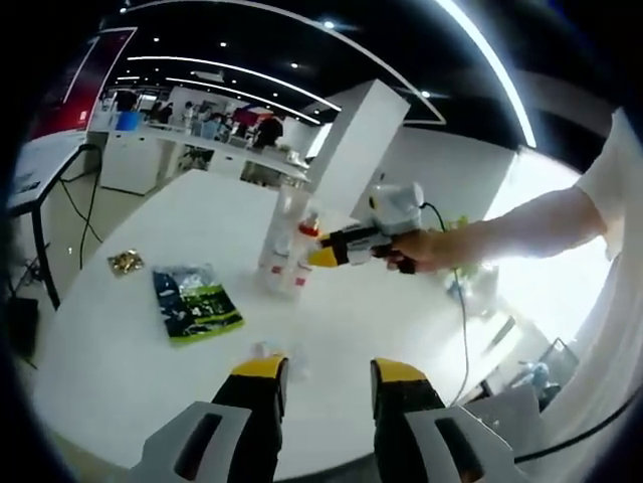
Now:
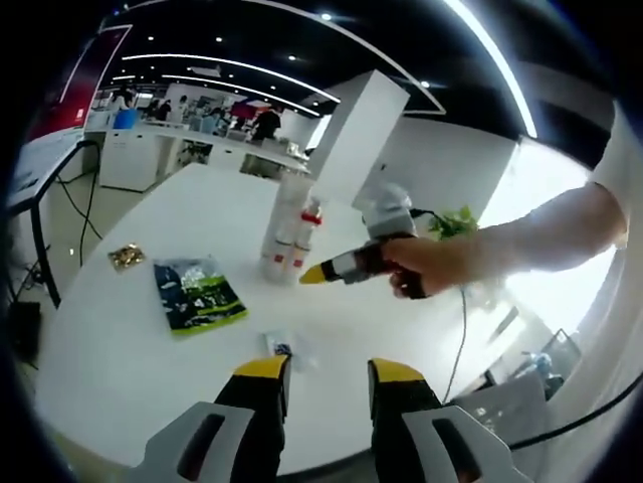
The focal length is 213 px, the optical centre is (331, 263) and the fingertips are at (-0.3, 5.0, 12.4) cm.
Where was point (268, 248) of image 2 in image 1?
[266, 258]
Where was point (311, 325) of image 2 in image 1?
[308, 335]
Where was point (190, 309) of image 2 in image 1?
[188, 317]
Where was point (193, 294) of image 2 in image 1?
[191, 302]
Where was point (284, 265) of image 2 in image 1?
[282, 276]
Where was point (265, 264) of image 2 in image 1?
[263, 274]
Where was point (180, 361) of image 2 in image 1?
[177, 369]
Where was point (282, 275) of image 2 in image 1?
[280, 286]
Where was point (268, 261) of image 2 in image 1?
[266, 271]
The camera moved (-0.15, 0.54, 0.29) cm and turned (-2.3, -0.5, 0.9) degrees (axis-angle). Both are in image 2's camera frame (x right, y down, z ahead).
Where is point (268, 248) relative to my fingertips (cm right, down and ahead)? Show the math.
In image 1: (266, 258)
Lens distortion: small
Without the rotation = (266, 258) rotated by (2.3, 0.5, -0.9) degrees = (268, 250)
Parallax in y = 250 - 248 = 2 px, too small to triangulate
Estimated depth ~ 35.5 cm
Right of the camera ~ -10.8 cm
Down from the camera ~ -2.6 cm
From the fingertips = (right, down, depth) - fingertips = (-10.8, -2.6, 35.5) - (-0.3, 5.0, 12.4) = (-10.5, -7.6, 23.1) cm
Would the fingertips close on that exact spot? no
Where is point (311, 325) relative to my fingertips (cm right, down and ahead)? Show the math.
In image 1: (308, 335)
Lens distortion: small
Without the rotation = (308, 335) rotated by (2.3, 0.5, -0.9) degrees = (311, 326)
Parallax in y = 326 - 325 = 1 px, too small to triangulate
Estimated depth ~ 32.8 cm
Right of the camera ~ -3.1 cm
Down from the camera ~ 9.9 cm
From the fingertips = (right, down, depth) - fingertips = (-3.1, 9.9, 32.8) - (-0.3, 5.0, 12.4) = (-2.8, 4.9, 20.4) cm
Would the fingertips close on that exact spot? no
